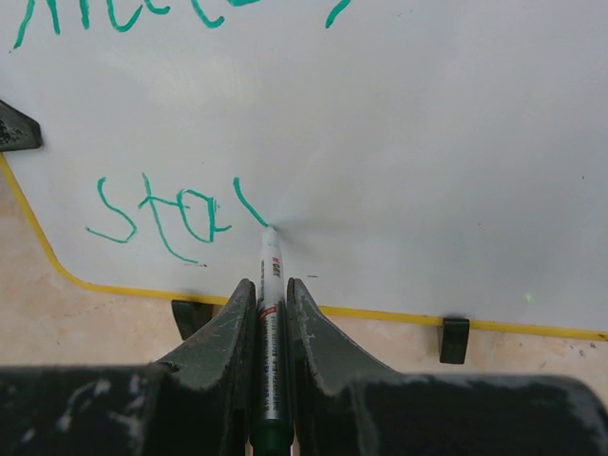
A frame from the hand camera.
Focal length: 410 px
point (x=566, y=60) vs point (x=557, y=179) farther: Point (x=557, y=179).
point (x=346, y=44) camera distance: 156 mm.
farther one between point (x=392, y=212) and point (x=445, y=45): Point (x=392, y=212).
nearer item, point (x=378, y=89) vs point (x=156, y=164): Point (x=378, y=89).
